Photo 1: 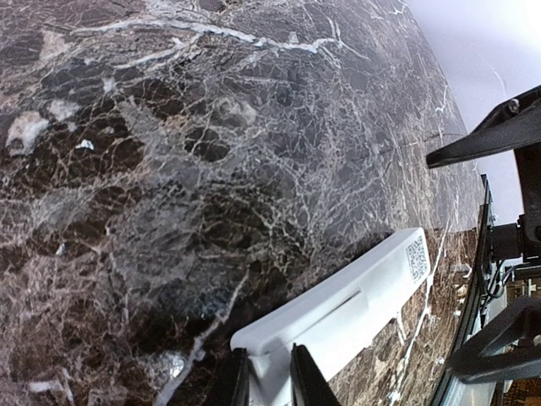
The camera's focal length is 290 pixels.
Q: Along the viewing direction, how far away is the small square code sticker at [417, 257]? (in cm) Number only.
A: 16.3
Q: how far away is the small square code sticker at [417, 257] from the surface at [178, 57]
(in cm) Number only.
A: 17.3
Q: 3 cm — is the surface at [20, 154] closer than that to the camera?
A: No
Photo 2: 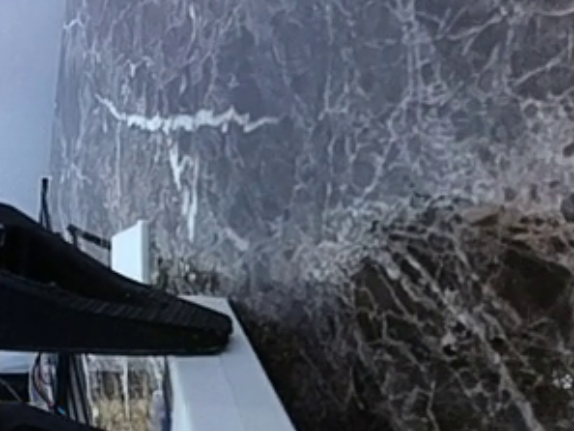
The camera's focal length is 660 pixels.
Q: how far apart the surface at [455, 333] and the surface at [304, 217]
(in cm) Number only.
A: 5.5
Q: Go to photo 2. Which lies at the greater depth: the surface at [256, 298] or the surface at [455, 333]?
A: surface at [256, 298]
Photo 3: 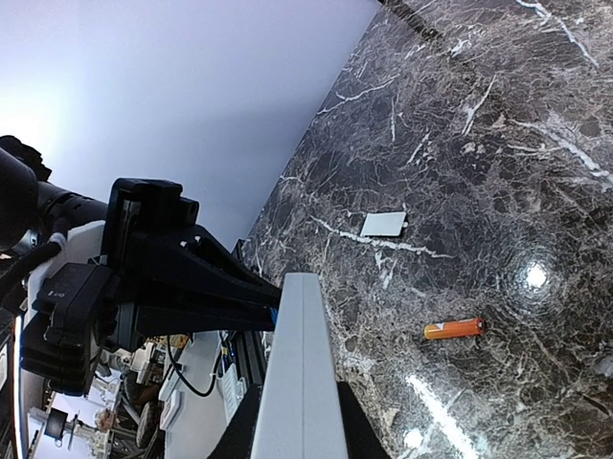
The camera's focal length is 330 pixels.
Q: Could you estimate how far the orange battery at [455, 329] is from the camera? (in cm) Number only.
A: 18.5
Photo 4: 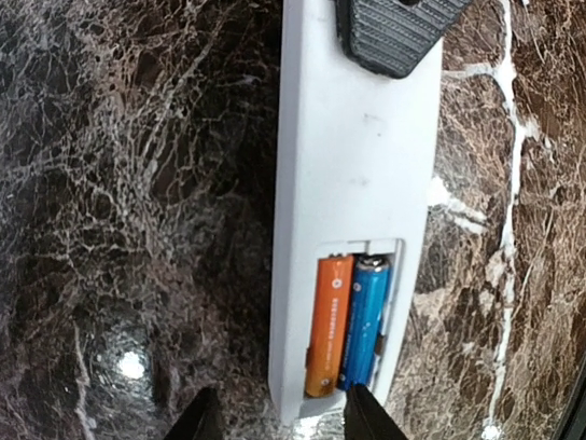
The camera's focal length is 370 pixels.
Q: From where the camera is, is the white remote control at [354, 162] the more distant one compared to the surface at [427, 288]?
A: No
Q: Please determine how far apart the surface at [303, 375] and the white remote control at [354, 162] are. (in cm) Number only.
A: 5.7
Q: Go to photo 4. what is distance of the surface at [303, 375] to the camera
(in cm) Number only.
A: 9.3
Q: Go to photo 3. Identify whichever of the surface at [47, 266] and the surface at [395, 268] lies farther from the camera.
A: surface at [395, 268]
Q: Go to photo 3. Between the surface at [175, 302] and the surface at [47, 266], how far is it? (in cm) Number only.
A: 7.8
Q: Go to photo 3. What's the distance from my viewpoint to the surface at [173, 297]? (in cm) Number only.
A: 16.7
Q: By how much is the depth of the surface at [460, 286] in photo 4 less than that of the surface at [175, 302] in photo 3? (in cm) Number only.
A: 3.2
